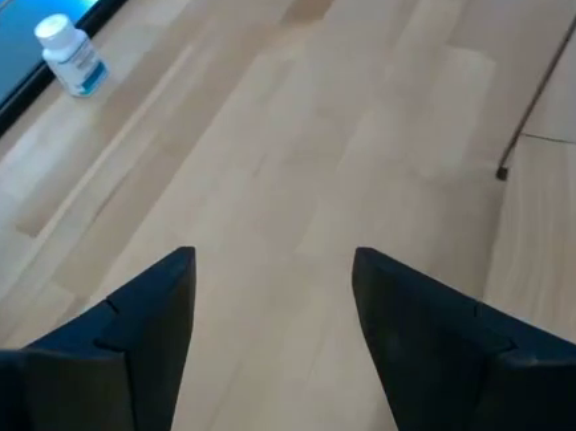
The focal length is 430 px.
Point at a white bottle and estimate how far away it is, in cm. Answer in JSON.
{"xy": [71, 56], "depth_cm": 47.1}
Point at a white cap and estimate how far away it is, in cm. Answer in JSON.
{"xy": [56, 31], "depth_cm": 45.5}
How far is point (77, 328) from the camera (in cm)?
6.6
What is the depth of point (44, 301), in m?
0.374
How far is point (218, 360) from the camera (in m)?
0.313
